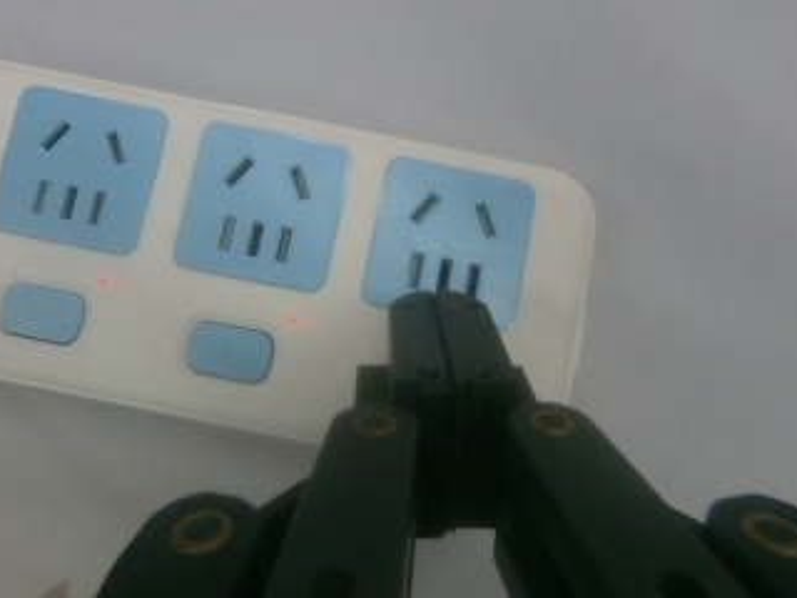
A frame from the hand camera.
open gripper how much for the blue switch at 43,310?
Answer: The blue switch at 43,310 is approximately 1.1 cm in width.
